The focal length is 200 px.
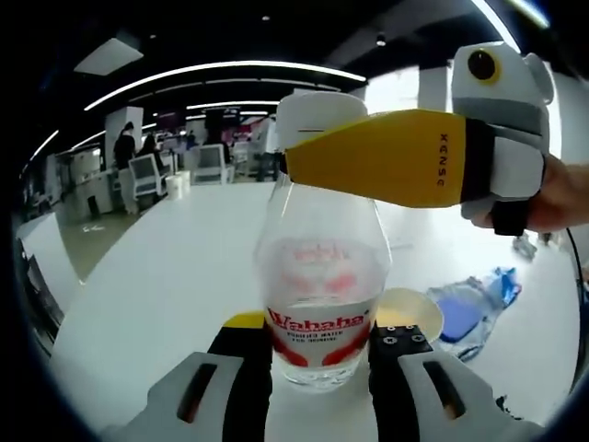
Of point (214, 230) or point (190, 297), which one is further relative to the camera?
point (214, 230)

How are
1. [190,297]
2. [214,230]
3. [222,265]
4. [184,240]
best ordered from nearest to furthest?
[190,297] → [222,265] → [184,240] → [214,230]

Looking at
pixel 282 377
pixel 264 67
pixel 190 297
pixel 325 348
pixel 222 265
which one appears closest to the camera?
pixel 325 348

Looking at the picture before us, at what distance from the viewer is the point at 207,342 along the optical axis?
6.64 inches

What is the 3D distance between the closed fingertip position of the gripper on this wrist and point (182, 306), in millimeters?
201

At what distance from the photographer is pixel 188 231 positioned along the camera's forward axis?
391mm

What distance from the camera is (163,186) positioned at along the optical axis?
195.6cm

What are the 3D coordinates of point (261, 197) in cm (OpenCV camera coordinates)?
(-17.9, -10.3, 65.3)

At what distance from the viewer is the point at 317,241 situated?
0.068 metres

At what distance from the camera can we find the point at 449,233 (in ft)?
1.677

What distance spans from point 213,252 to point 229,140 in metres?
3.093

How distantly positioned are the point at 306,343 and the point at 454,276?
0.372 metres

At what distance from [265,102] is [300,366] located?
6.081m

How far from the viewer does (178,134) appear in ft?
7.643

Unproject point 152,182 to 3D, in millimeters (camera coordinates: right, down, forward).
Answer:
(-2053, -567, 1802)

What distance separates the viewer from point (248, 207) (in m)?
0.552

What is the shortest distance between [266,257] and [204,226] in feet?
1.403

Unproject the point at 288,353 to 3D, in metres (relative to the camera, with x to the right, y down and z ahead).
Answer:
(-0.013, 0.063, 0.083)

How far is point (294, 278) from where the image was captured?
0.069 metres

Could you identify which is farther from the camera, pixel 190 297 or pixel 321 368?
pixel 190 297

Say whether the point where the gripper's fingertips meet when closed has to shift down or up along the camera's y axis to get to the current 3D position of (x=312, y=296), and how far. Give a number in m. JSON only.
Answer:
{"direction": "up", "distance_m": 0.025}

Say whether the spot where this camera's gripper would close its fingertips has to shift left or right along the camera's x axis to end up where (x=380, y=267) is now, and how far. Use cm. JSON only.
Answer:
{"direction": "right", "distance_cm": 2.9}

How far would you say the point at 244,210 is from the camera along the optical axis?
0.532m

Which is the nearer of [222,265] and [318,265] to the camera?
[318,265]

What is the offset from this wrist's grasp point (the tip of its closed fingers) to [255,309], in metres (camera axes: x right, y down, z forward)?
(-0.072, 0.055, 0.103)

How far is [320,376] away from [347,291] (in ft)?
0.224
